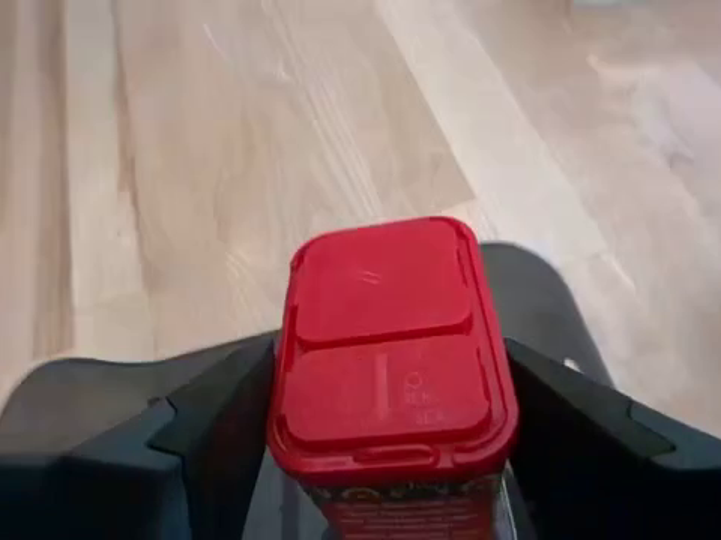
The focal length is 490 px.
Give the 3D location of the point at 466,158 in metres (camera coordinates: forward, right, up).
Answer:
(0.273, 0.058, 0.062)

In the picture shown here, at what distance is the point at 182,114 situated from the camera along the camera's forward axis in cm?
32.3

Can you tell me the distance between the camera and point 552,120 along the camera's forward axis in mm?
274

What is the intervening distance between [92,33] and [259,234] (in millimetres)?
253

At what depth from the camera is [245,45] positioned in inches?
13.43

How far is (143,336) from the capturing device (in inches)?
10.13

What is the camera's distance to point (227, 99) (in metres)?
0.321

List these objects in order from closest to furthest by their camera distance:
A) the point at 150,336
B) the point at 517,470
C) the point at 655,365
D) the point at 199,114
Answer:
1. the point at 517,470
2. the point at 655,365
3. the point at 150,336
4. the point at 199,114

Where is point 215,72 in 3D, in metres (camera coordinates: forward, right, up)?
(0.334, -0.101, 0.138)

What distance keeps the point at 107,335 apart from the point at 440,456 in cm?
23.9

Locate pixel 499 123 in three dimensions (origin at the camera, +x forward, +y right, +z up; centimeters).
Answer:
(27.9, 7.8, 8.3)

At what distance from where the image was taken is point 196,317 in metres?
0.257

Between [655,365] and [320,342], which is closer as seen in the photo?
[320,342]

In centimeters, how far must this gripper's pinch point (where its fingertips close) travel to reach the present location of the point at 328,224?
16.7

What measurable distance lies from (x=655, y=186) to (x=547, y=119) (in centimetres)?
6.6

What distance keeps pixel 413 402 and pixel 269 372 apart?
2.9cm

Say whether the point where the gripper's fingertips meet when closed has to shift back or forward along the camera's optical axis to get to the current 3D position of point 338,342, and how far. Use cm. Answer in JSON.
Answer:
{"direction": "back", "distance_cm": 1.7}

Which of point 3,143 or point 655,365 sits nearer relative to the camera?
point 655,365

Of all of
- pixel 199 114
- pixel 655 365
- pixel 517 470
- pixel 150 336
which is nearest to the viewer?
pixel 517 470

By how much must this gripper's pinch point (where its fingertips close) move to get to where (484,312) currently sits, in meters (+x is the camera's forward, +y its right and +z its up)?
(-0.016, 0.018, 0.011)

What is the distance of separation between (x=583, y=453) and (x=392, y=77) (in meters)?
0.277

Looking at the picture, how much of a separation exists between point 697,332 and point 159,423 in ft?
0.758

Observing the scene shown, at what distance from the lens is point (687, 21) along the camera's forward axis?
0.947 ft

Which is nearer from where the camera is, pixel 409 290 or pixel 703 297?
pixel 409 290

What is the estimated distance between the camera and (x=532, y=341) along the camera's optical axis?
223mm

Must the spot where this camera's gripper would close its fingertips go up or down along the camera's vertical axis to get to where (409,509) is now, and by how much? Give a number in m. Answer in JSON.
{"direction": "down", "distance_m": 0.025}

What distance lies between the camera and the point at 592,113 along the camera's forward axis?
0.894 feet
